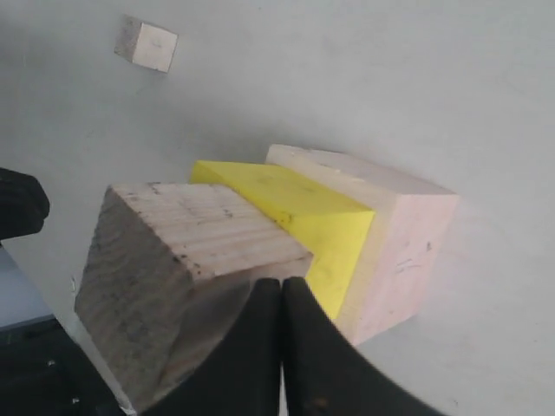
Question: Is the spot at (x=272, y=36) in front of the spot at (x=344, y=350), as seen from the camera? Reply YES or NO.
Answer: NO

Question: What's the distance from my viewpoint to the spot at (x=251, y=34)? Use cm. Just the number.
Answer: 36.4

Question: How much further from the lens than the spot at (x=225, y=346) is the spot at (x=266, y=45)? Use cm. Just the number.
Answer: 27.1

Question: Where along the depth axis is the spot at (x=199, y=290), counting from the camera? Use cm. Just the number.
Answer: 11.1

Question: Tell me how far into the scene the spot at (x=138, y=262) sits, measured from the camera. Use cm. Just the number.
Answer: 12.5

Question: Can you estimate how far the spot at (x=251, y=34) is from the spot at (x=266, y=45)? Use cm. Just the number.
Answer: 2.2

